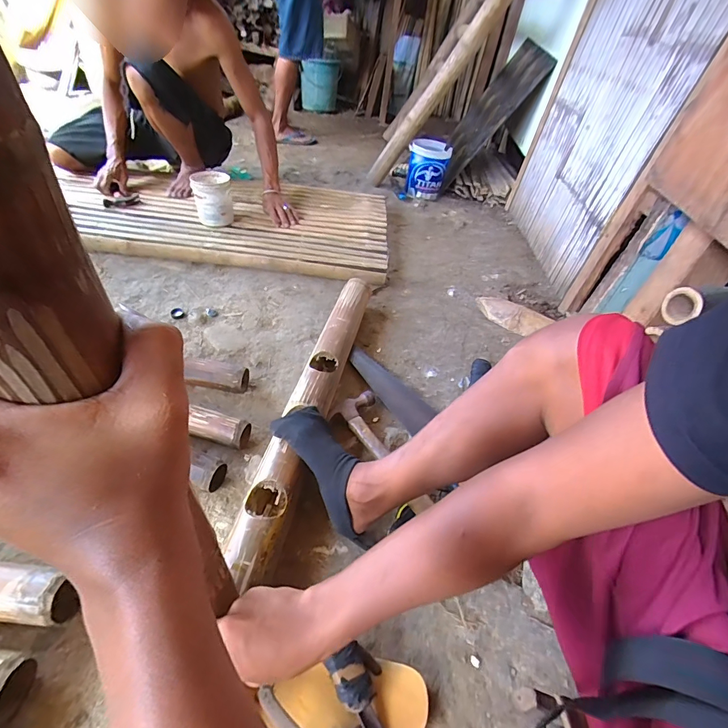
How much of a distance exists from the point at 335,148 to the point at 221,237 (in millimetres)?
1360

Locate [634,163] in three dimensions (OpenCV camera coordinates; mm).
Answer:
(683, -507, 978)

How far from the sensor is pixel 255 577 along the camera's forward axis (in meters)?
0.511

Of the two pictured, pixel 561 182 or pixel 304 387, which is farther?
pixel 561 182

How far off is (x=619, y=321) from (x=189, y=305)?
38.02 inches

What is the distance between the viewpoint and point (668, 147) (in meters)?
0.825

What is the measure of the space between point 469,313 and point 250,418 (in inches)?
27.30

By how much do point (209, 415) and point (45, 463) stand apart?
616 millimetres

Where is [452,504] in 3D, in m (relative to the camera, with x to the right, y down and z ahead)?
(0.078, 0.124, 0.341)

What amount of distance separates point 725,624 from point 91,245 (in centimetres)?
145.0

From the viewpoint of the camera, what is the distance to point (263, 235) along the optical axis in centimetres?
121.0

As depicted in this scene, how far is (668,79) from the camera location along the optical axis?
92.3 cm

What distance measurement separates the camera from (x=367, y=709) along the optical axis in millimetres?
460

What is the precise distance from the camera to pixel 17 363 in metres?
0.129

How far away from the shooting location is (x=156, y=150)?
1.375 metres

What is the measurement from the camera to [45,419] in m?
0.140

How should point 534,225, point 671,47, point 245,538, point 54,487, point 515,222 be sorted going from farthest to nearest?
1. point 515,222
2. point 534,225
3. point 671,47
4. point 245,538
5. point 54,487

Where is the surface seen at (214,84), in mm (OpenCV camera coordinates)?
(-494, -926, 1279)

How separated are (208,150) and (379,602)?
1.516 m

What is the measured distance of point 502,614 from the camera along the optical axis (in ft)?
1.877

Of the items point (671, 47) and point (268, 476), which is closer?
point (268, 476)

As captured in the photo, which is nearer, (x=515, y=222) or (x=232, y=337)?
(x=232, y=337)

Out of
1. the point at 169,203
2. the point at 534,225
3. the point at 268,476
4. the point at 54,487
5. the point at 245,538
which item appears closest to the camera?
the point at 54,487
